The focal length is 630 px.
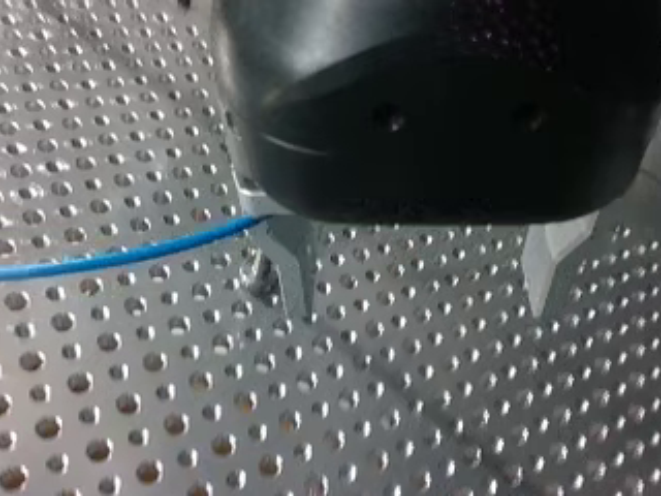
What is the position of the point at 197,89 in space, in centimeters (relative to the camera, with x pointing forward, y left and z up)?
(37.2, 7.6, 9.1)

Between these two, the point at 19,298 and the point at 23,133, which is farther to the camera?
the point at 23,133

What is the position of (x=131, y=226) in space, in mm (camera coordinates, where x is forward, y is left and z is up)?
(301, 93, 10)

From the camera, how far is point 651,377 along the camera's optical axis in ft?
1.072

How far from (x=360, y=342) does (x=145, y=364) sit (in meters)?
0.094

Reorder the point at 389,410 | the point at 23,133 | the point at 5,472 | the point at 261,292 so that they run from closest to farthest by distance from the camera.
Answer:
the point at 5,472, the point at 389,410, the point at 261,292, the point at 23,133

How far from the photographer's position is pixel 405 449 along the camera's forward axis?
0.264m

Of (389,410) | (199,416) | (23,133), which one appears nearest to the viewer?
(199,416)

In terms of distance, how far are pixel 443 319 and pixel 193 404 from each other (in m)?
0.129

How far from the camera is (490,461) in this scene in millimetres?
271

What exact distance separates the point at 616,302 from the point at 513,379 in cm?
9.7

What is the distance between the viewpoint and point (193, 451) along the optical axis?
0.244 m

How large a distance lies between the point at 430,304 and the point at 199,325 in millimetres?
115

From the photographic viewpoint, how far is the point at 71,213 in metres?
0.301

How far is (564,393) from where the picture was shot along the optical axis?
30.4 centimetres

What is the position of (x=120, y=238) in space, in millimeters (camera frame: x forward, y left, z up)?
(296, 96, 4)

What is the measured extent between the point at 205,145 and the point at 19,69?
105 mm

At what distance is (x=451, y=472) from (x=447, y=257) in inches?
4.71

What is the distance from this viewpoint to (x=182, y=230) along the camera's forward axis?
0.307 metres

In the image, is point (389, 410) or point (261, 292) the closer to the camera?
point (389, 410)

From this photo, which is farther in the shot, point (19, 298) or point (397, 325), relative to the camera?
point (397, 325)

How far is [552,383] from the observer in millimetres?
306

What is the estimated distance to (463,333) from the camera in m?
0.308
